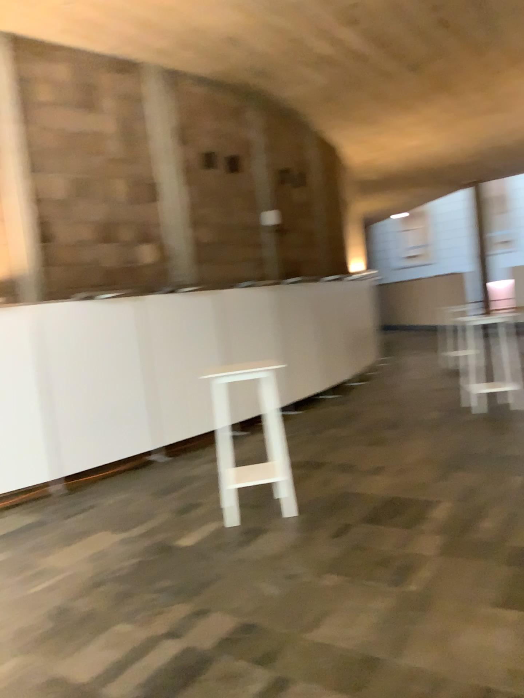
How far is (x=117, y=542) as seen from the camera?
4.23m

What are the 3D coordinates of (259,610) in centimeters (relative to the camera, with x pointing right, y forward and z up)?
(-1, 306, -143)

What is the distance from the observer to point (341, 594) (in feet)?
10.3

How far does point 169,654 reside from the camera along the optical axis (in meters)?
2.78

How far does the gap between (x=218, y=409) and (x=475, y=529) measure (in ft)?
6.28

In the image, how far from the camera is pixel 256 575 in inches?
136

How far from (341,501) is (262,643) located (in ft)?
6.02

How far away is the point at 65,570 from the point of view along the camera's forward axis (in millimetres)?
3875

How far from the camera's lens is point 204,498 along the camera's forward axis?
16.3ft

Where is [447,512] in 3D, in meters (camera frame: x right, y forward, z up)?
(1.31, 4.05, -1.21)

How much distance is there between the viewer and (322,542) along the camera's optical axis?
150 inches

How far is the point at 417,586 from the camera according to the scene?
3.12 m

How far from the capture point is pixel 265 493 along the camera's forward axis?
4.91 metres

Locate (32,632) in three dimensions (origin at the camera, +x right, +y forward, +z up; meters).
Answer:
(-1.24, 3.13, -1.59)
